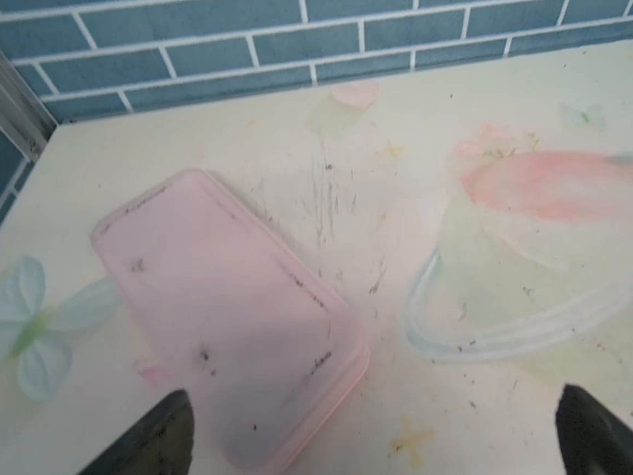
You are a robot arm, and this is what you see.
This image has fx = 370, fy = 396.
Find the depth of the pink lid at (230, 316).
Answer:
22.0 cm
